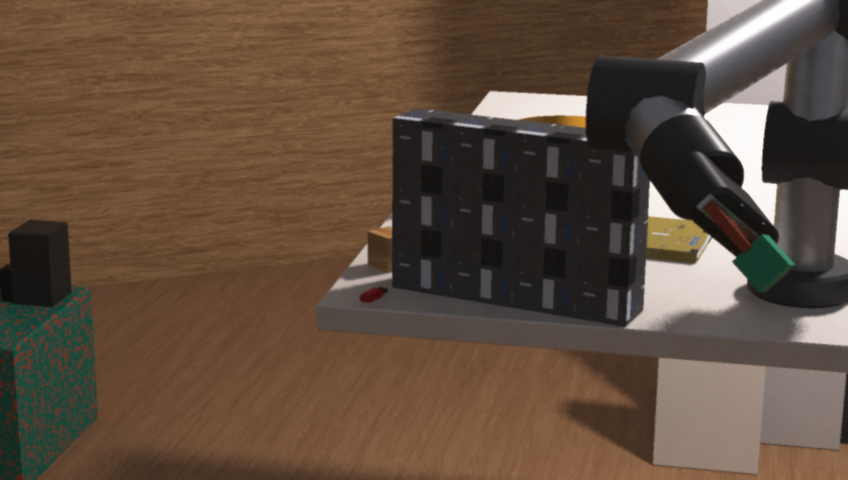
**Tell me which of the USB stick at column 373, row 294 and the cube at column 763, row 263 sits nearer to the lens. Answer in JSON.**
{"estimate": "cube"}

**Which one's nearer, the spot at pixel column 295, row 397 or the spot at pixel column 455, row 200? Answer in JSON.**
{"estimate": "spot at pixel column 455, row 200"}

**What's the depth of the spot at pixel column 422, row 191 in this frame in m? No need to be exact. Answer in JSON.**
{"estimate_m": 1.8}

**Estimate depth: the spot at pixel column 290, row 395. Give it in m. No need to be exact. Answer in JSON.**
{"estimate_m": 3.8}

**Can you tell me which is farther away, the spot at pixel column 772, row 394 or the spot at pixel column 493, row 284? Answer in JSON.**
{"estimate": "spot at pixel column 772, row 394"}

**The box at column 517, row 216 vs the spot at pixel column 515, row 428: is the first one nearer the camera? Answer in JSON.**
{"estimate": true}

**Say how far the cube at column 763, row 263 is from the box at column 517, row 216. Give it in m. No need to be exact. Answer in JSON.**
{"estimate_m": 0.5}

